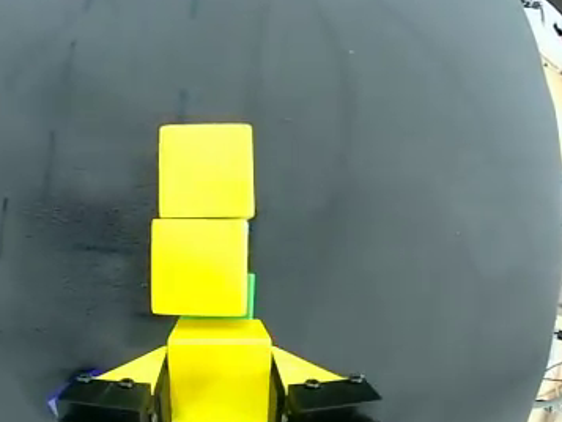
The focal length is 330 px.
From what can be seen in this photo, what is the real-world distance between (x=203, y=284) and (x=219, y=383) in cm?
3.3

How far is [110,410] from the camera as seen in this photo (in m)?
0.058

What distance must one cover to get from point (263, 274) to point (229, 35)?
0.159m

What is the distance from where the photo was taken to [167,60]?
0.193 meters

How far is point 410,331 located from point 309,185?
12.3cm

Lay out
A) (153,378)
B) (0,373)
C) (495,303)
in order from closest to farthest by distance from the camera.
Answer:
(153,378) < (0,373) < (495,303)

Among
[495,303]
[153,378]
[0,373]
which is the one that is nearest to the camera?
[153,378]

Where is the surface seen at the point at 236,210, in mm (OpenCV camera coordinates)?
(-14, 0, 105)

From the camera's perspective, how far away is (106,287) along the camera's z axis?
0.569ft

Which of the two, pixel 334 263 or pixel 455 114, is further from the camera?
pixel 455 114

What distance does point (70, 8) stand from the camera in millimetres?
181

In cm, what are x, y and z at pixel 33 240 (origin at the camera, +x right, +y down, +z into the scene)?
(-15.4, 1.7, 16.6)

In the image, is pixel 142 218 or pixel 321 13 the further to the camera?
pixel 321 13

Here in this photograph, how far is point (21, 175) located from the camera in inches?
6.56

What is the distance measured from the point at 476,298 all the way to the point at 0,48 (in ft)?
1.387

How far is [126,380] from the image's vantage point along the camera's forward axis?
0.072 m

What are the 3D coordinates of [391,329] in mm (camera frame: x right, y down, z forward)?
(77, 78, 206)

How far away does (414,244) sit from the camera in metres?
0.214

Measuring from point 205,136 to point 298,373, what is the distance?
7.9cm

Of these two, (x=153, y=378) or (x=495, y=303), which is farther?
(x=495, y=303)

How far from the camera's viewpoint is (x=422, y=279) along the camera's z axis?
214 mm

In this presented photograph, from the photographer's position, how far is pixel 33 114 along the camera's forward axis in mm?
171

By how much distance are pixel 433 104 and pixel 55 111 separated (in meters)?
0.271
